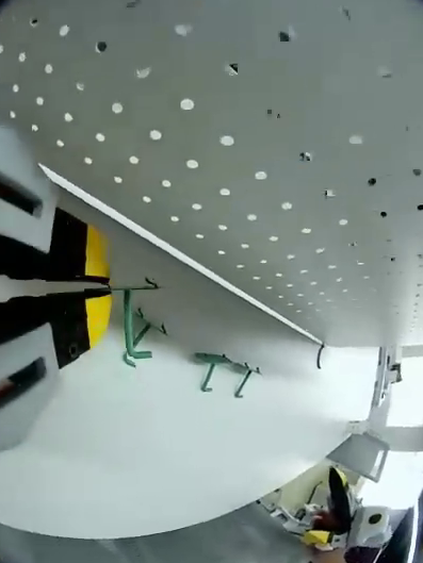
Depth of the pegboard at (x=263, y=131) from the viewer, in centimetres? roughly 7.9 cm
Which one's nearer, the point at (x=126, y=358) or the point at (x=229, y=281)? the point at (x=126, y=358)
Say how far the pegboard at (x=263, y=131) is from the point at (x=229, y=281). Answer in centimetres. roughly 18.2 cm
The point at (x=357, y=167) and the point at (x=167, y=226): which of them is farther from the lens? the point at (x=167, y=226)
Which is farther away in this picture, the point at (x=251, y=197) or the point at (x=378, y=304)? the point at (x=378, y=304)
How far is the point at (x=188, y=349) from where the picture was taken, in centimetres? roughly 21.8 cm
